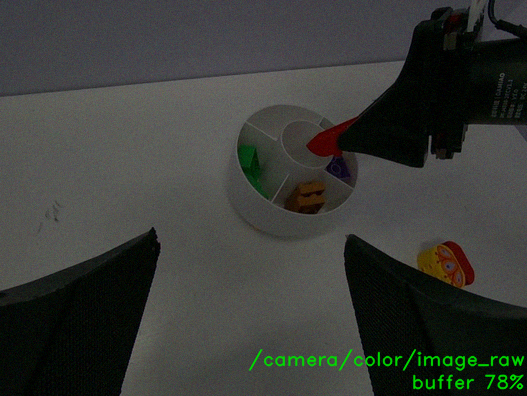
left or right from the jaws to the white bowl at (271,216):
right
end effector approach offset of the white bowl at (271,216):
130 millimeters
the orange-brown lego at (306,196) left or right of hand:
right
